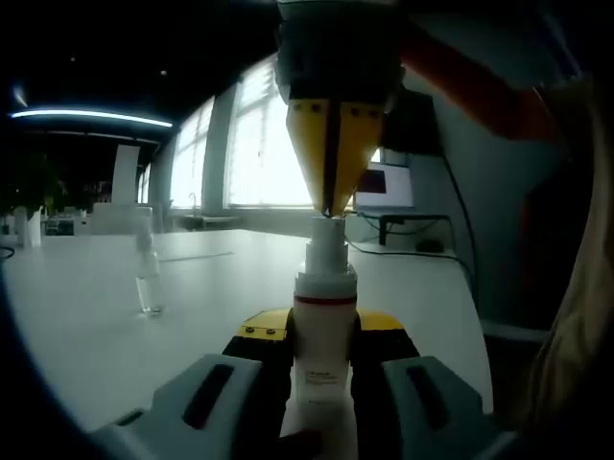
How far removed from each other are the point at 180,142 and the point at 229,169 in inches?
89.97

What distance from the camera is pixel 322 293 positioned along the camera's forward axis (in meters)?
0.080

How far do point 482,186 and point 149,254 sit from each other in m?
1.217

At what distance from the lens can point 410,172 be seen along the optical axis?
101.4 centimetres

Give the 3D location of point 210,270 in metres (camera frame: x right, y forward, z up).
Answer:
(-0.208, 0.367, -0.099)

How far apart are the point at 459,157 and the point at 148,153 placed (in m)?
6.254

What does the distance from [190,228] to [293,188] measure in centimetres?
123.8

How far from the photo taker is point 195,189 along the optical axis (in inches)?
110.29

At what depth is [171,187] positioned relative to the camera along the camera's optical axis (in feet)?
11.066

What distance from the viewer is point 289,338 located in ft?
0.274

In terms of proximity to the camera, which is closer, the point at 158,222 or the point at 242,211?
the point at 158,222

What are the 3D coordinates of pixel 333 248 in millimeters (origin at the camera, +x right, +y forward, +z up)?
(8, 85, -11)

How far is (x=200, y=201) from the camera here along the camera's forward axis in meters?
2.557

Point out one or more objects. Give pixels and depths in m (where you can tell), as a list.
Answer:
- clear cover [147,272]
- white table [87,316]
- white pump bottle [323,335]: 0.082 m

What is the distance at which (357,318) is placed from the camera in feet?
0.299

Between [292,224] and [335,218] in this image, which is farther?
[292,224]

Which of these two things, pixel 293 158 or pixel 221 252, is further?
pixel 293 158

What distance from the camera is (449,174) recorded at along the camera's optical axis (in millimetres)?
883
